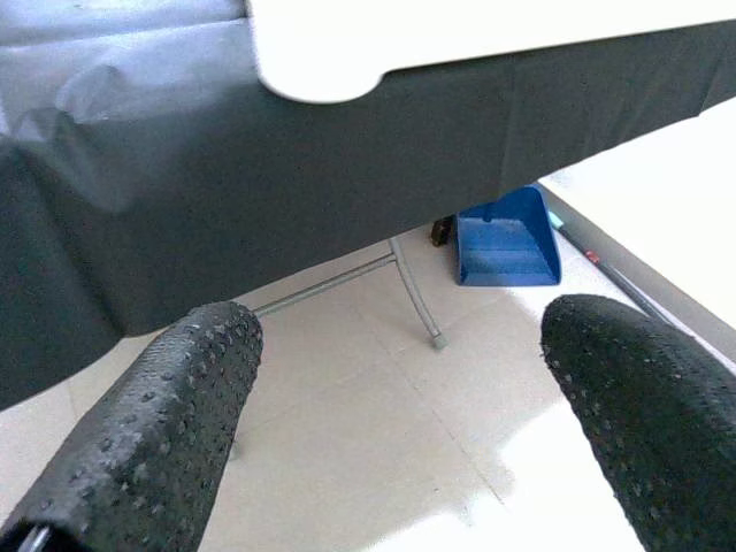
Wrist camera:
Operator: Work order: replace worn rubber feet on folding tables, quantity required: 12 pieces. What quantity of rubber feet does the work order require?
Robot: The work order requires 12 pieces.
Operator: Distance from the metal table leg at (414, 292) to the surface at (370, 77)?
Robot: About 0.616 metres, straight-line.
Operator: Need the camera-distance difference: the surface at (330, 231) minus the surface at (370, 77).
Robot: 0.074 metres behind.
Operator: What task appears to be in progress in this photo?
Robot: The gripper appears to be positioned beside a covered table, but the specific task is not clear.
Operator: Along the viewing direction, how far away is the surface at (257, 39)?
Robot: The surface at (257, 39) sits about 0.226 metres away.
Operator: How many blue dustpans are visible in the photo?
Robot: There is one blue dustpan visible.
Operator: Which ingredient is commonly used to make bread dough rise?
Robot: Yeast
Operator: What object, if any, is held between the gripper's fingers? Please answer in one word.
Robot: Nothing
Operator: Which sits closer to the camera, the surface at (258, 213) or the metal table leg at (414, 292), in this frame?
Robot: That's the surface at (258, 213).
